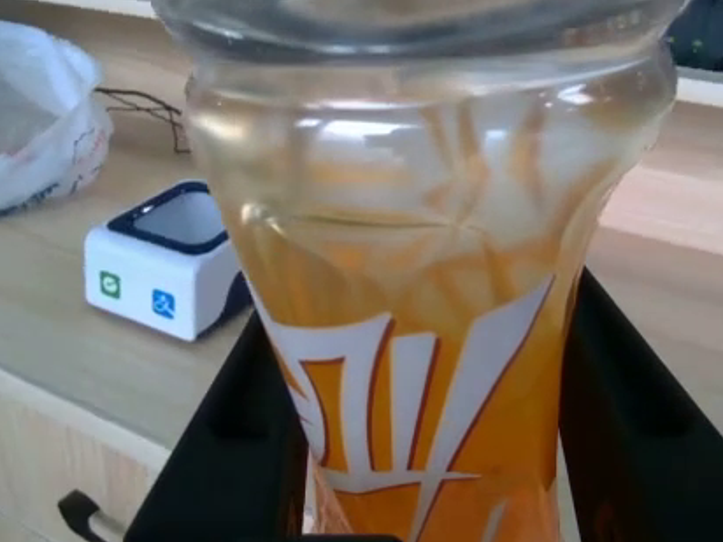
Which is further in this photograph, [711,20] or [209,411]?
[711,20]

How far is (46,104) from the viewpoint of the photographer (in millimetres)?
645

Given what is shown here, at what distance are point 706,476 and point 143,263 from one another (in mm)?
350

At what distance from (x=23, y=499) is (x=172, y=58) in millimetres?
621

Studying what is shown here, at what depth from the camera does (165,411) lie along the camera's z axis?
1.079 feet

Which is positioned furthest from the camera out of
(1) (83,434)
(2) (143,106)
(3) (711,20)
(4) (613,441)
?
(3) (711,20)

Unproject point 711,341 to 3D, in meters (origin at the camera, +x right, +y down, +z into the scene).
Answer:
(0.273, 0.055, 0.435)

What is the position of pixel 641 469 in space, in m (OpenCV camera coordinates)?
(0.035, 0.025, 0.070)

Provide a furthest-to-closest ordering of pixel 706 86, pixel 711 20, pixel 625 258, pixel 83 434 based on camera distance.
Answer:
pixel 711 20 > pixel 625 258 > pixel 706 86 > pixel 83 434

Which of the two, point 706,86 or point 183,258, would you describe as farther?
point 706,86

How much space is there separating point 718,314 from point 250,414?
19.66 inches

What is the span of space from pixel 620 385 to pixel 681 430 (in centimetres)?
1.0

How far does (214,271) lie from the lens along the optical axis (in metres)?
0.373

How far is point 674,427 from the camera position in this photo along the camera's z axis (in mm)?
77

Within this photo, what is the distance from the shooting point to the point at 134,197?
611 mm

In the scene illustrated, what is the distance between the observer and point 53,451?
35.6 cm

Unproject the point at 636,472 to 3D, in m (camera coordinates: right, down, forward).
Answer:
(0.035, 0.026, 0.070)

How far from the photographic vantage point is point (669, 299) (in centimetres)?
48.7

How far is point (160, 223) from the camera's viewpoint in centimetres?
40.5

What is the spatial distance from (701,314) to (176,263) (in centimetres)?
41.5

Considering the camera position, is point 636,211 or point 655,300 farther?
point 636,211

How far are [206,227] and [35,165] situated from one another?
243 millimetres

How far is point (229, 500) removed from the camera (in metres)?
0.072
